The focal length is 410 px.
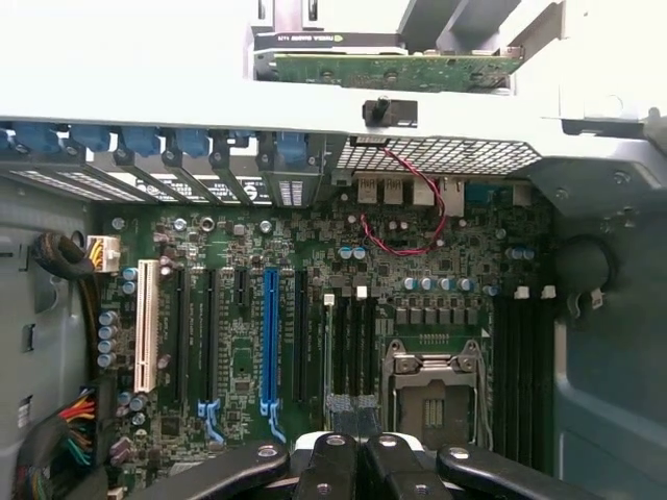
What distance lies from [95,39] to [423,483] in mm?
353

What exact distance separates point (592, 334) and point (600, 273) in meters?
0.042

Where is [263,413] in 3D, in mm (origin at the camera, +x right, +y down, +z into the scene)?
(-46, 104, 269)

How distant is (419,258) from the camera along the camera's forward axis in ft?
0.970

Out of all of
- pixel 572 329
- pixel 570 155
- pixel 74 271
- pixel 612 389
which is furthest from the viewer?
pixel 572 329

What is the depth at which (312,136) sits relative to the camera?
17.9 centimetres

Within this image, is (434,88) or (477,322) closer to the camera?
(434,88)

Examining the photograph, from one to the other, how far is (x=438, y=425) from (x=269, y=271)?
161 millimetres

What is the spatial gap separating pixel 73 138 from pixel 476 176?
0.736 ft

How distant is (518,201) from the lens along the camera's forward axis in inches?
10.92

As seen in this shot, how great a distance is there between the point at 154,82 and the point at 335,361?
208 millimetres

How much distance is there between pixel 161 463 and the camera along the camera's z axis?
0.275 m

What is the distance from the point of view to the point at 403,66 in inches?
9.54

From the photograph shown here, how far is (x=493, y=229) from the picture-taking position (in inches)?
11.86

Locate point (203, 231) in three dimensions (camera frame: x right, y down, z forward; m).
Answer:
(-0.089, -0.016, 0.284)

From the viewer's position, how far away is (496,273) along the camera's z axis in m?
0.300

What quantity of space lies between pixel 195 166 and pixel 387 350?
0.594 feet

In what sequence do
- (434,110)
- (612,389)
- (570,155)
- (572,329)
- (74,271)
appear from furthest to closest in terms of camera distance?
1. (572,329)
2. (612,389)
3. (74,271)
4. (570,155)
5. (434,110)

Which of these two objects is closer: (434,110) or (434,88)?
(434,110)

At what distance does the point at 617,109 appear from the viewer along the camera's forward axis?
168 mm

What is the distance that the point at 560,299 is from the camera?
0.980 feet

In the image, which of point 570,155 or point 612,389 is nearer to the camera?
point 570,155

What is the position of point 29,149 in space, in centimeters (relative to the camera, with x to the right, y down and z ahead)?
(-12.9, -4.5, 17.2)
